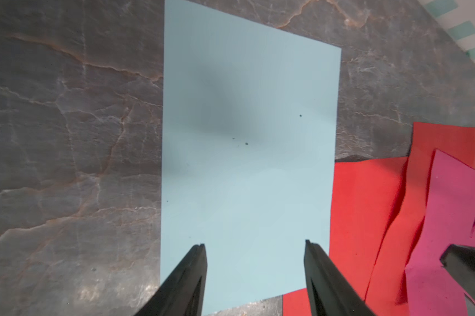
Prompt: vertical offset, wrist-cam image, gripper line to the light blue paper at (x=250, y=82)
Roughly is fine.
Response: 3 in up

